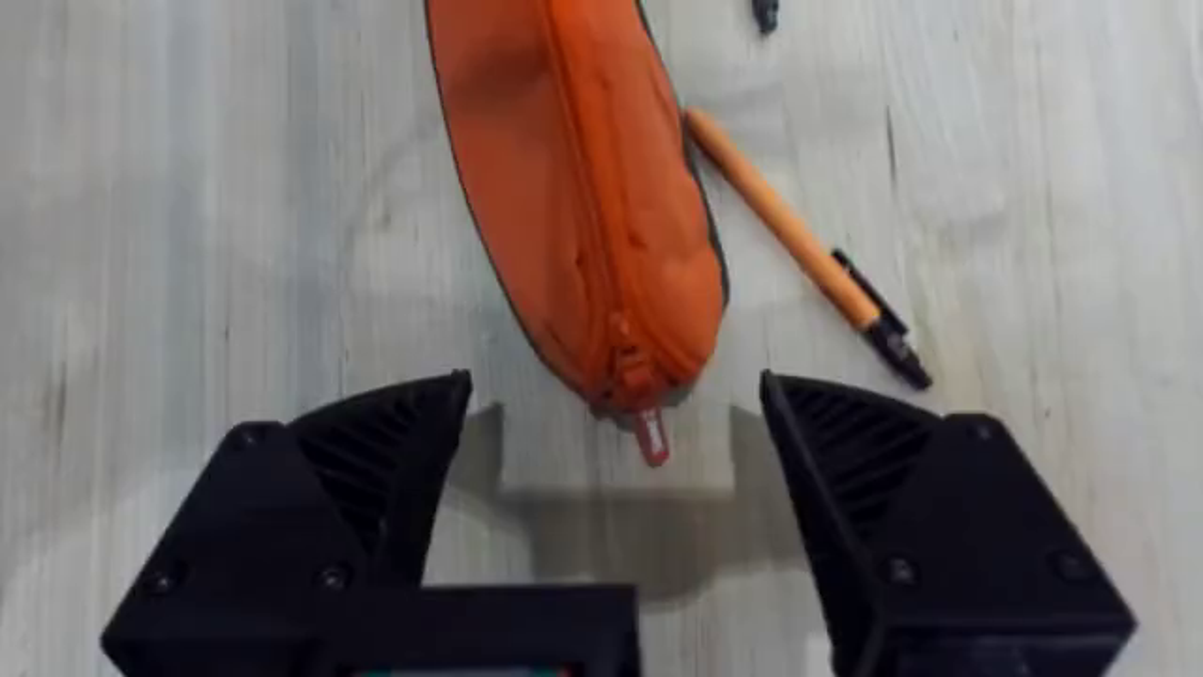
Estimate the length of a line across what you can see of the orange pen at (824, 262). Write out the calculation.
Real size ≈ 14.6 cm
Endpoints: (690, 109), (930, 384)
Apparent size = √((930 - 690)² + (384 - 109)²) = 365 px
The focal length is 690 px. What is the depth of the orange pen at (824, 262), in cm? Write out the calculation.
Distance = focal length · real size / apparent size = 690 · 14.6 / 365 = 27.6 cm
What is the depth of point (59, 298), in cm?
26.9
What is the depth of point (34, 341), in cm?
26.7
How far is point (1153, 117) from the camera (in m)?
0.30
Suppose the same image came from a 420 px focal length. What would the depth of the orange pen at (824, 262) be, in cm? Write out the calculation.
Distance = focal length · real size / apparent size = 420 · 14.6 / 365 = 16.8 cm
